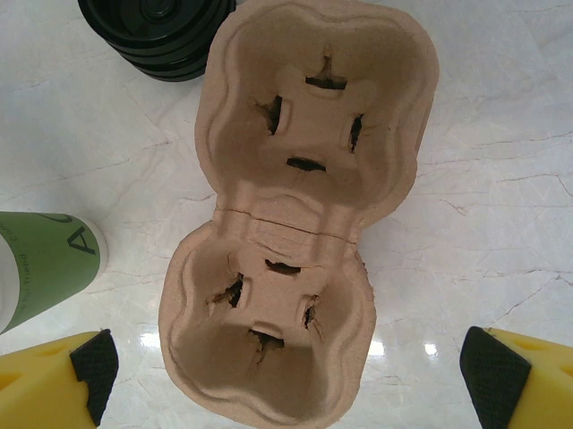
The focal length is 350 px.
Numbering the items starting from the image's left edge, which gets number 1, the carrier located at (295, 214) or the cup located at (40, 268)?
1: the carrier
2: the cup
2
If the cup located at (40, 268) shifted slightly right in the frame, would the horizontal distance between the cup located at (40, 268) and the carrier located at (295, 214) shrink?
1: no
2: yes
2
